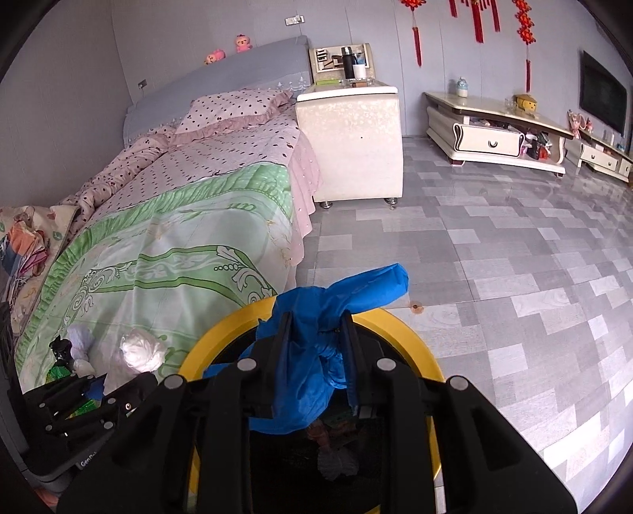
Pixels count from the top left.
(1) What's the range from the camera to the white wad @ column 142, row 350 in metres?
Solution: 0.135 metres.
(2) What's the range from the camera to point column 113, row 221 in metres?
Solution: 0.717 metres.
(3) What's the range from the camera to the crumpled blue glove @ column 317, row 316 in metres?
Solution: 0.114 metres.
